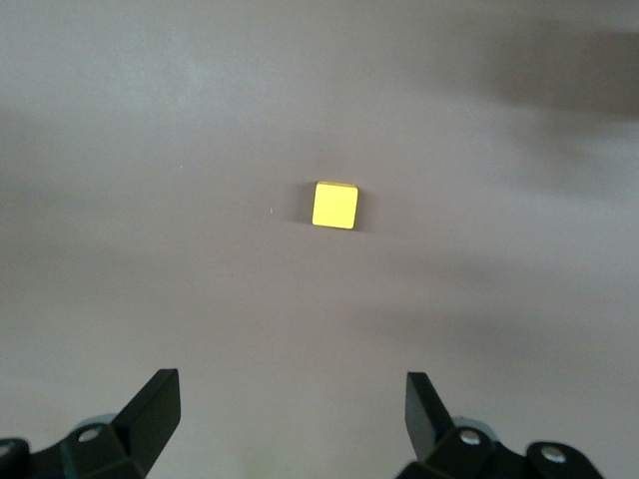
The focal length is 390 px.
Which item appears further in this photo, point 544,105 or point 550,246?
point 550,246

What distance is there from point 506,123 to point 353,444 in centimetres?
50.9

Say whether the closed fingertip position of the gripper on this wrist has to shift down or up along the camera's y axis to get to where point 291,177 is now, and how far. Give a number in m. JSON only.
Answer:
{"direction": "up", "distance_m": 0.144}

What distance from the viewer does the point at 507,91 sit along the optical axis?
0.47 metres

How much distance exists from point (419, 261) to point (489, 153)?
0.17 metres

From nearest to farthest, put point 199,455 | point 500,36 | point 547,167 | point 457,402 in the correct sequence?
point 500,36, point 547,167, point 457,402, point 199,455

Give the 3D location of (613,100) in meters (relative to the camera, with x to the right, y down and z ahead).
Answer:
(0.359, -0.173, 0.471)

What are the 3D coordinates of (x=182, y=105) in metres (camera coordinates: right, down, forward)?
(-0.179, -0.174, 0.492)

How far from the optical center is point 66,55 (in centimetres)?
48.4

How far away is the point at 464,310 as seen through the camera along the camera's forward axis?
538 millimetres

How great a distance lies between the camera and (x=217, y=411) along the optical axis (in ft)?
1.93

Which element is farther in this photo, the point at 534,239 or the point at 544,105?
the point at 534,239

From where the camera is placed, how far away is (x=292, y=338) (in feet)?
1.83

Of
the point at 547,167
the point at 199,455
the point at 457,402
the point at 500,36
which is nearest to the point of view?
the point at 500,36

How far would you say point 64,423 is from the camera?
1.984ft

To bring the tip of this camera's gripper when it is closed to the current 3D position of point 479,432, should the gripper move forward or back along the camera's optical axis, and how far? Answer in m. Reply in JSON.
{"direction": "back", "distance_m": 0.058}

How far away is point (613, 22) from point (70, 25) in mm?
657

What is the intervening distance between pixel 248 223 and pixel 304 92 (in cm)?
18.4

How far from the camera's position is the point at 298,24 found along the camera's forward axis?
0.47 meters

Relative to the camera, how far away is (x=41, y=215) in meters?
0.53

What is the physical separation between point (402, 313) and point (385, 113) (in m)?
0.27

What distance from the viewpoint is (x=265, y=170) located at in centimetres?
50.6

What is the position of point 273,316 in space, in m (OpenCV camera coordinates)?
(-0.070, 0.108, 0.551)

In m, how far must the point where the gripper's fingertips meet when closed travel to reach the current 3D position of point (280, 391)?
0.45

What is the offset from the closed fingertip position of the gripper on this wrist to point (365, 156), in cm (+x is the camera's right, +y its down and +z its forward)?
(6.7, -16.9, 33.4)

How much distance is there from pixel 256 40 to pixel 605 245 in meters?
0.53
